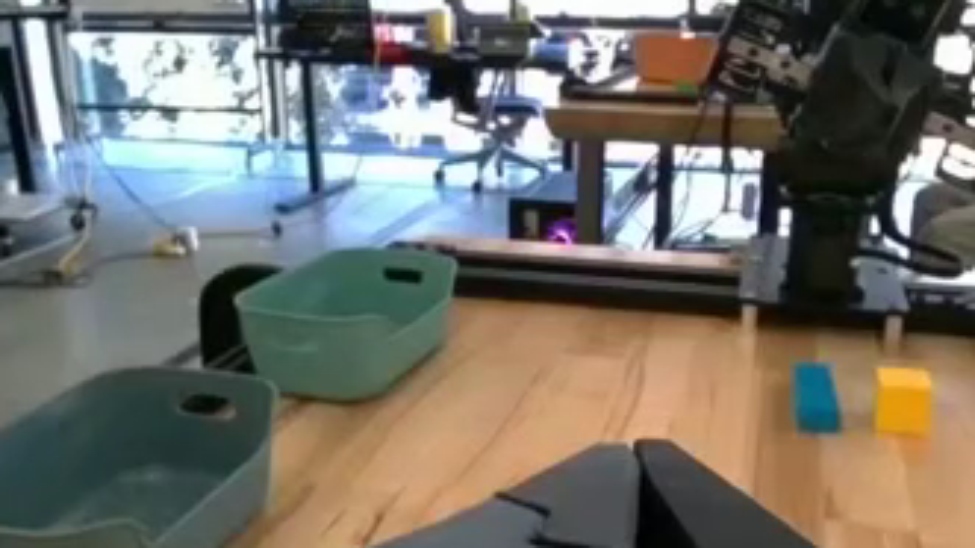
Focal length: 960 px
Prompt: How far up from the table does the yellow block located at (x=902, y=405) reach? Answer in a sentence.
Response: The yellow block located at (x=902, y=405) rises 2.9 cm from the table.

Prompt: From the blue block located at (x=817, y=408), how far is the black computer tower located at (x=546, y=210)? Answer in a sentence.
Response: Measured in 3D, the distance from the blue block located at (x=817, y=408) to the black computer tower located at (x=546, y=210) is 233.1 cm.

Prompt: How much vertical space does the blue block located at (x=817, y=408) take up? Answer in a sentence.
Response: The blue block located at (x=817, y=408) stands 1.5 cm high.

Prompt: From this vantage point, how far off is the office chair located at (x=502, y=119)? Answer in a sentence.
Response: The estimated depth of the office chair located at (x=502, y=119) from the camera is 470.6 cm.

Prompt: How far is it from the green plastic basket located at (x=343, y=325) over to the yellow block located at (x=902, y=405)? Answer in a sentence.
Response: From the green plastic basket located at (x=343, y=325) to the yellow block located at (x=902, y=405) it is 33.3 cm.

